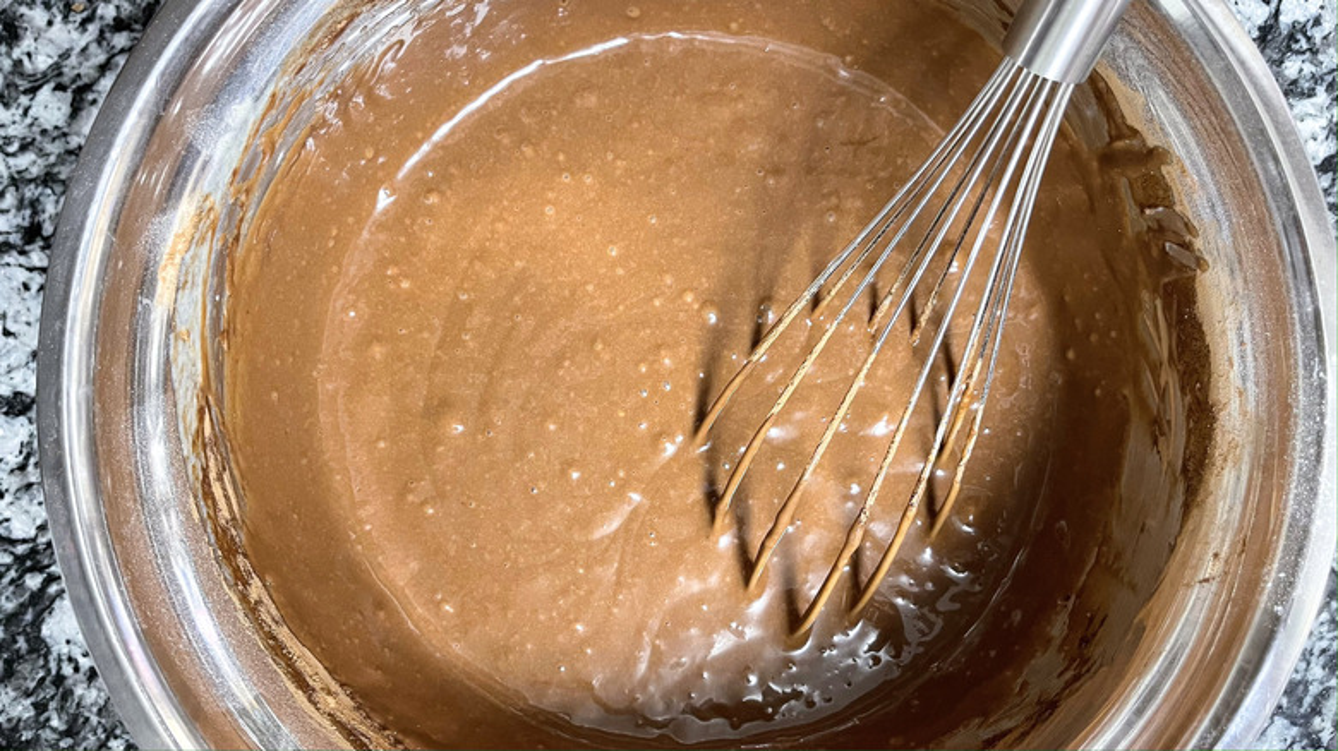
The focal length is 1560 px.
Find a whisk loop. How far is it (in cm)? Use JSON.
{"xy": [954, 254], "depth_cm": 34.6}
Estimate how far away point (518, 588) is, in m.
0.354
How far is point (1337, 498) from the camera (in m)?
0.312
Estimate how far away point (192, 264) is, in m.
0.323
